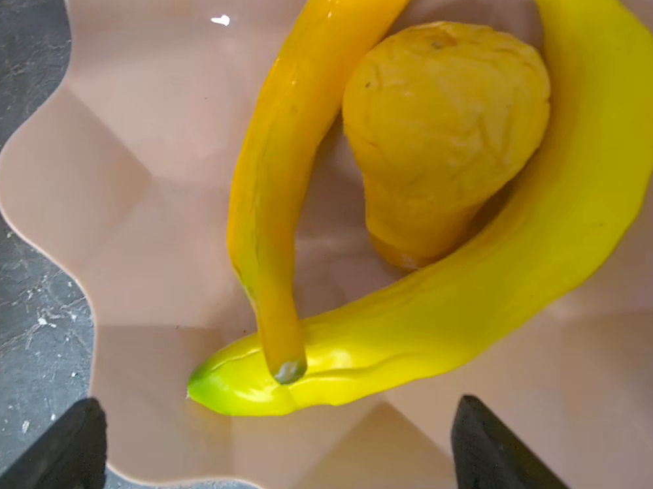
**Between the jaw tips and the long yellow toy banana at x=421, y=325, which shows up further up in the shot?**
The long yellow toy banana at x=421, y=325.

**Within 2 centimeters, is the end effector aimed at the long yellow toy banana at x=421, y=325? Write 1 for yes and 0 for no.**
0

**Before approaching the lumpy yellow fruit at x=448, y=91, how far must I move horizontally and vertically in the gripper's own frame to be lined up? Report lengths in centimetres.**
Right by 4.8 centimeters, then up by 5.4 centimeters.

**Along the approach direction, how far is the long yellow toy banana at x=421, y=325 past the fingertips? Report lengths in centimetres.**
Around 4.3 centimeters.

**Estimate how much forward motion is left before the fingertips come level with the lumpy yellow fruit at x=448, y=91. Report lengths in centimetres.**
Around 6.3 centimeters.

